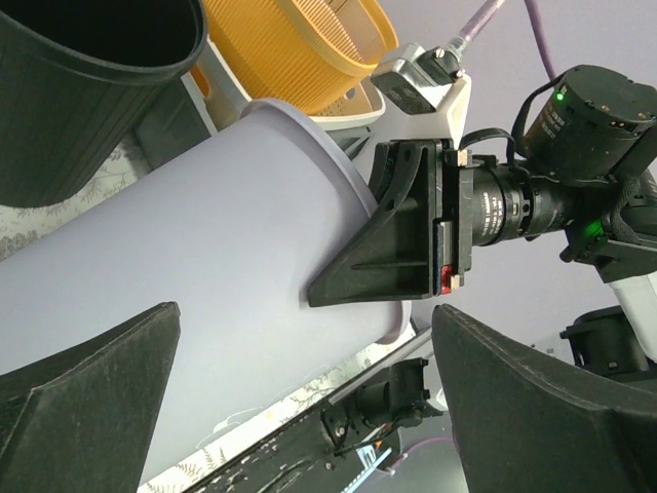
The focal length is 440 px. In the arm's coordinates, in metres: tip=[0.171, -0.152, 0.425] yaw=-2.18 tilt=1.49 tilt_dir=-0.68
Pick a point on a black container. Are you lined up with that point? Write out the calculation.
Black container: at (39, 76)
Going straight down, the gripper lands at: (32, 458)
Error right in the picture ≈ -0.116 m
Error up in the picture ≈ 0.230 m
Picture right, in the arm's axes = (cos(yaw), sin(yaw)) = (cos(-2.18), sin(-2.18)) = (-0.572, -0.820)
Picture up, in the arm's axes = (-sin(yaw), cos(yaw)) = (0.820, -0.572)
Move = error right × picture right + error up × picture up = -0.116 × (-0.572, -0.820) + 0.230 × (0.820, -0.572) = (0.255, -0.036) m
New position = tip + move = (0.171, -0.152) + (0.255, -0.036) = (0.426, -0.188) m
Length of the move = √(0.255² + (-0.036)²) = 0.258 m
Lined up (within 0.02 m)? 0.258 ≥ 0.02, so no
